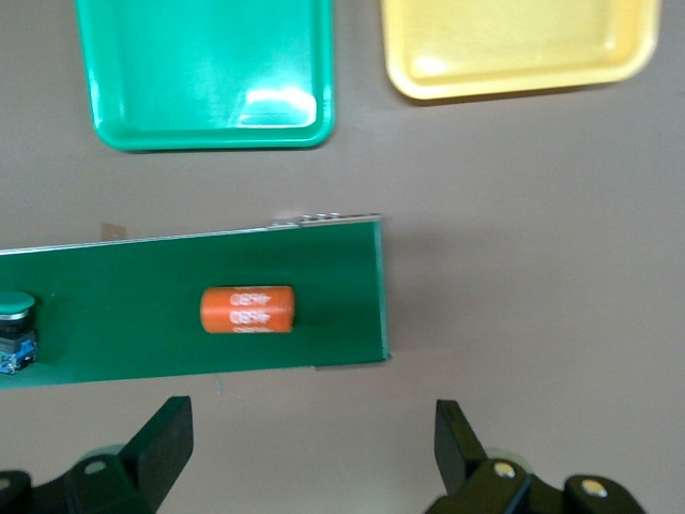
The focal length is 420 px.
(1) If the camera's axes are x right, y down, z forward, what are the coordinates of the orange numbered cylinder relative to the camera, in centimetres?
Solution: -8.3, 4.7, 38.5
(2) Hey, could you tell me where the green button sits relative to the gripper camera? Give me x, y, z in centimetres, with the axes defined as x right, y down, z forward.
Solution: -33.7, 4.5, 41.9
